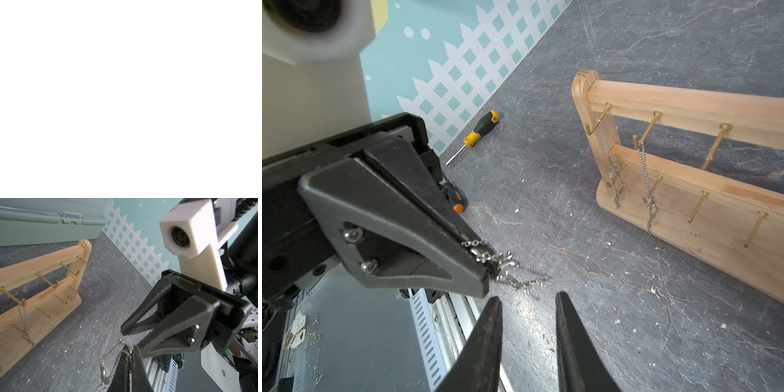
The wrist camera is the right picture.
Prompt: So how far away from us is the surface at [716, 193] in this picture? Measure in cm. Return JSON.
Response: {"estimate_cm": 19.4}

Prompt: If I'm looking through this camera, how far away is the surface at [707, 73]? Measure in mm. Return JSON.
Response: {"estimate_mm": 329}

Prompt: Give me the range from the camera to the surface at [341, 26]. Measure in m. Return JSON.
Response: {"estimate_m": 0.076}

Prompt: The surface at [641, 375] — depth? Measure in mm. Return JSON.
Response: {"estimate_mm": 238}

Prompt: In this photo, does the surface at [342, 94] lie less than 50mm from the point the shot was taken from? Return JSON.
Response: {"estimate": false}

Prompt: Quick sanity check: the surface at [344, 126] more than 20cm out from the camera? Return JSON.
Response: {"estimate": false}

